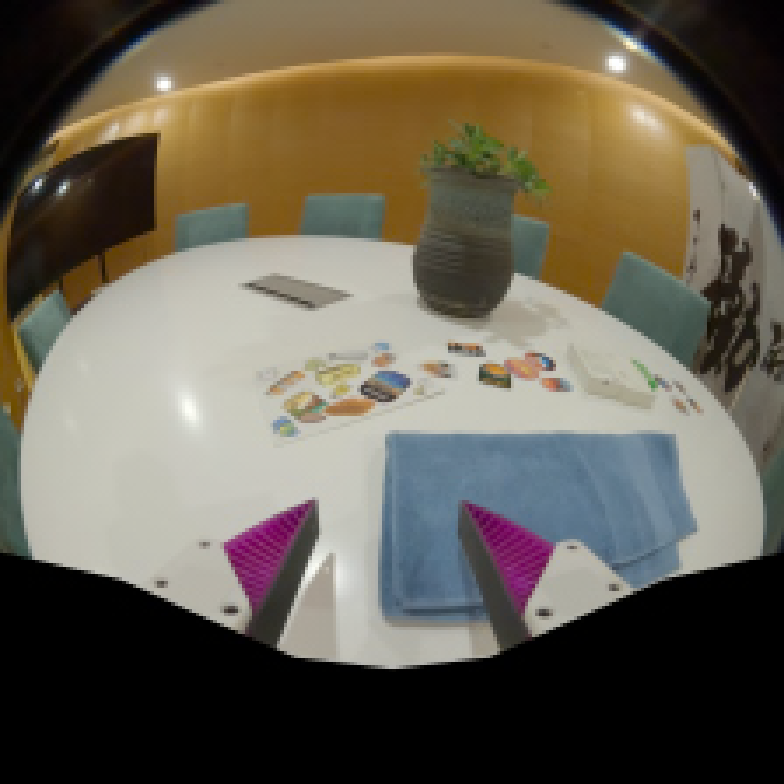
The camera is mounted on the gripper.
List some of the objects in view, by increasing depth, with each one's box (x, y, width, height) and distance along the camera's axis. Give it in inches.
blue towel: [378, 434, 318, 189]; 9.3 in
colorful sticker: [273, 416, 25, 22]; 12.3 in
colorful sticker: [284, 392, 42, 32]; 13.3 in
sticker sheet: [256, 343, 196, 101]; 13.7 in
green plant: [420, 122, 130, 78]; 14.0 in
colorful sticker: [360, 371, 50, 31]; 15.0 in
colorful sticker: [480, 364, 31, 24]; 16.3 in
colorful sticker: [420, 360, 38, 18]; 16.5 in
colorful sticker: [504, 357, 35, 25]; 17.2 in
dark ceramic vase: [413, 168, 105, 150]; 18.8 in
teal chair: [511, 214, 39, 66]; 47.7 in
teal chair: [175, 203, 73, 49]; 53.1 in
teal chair: [301, 192, 84, 46]; 57.9 in

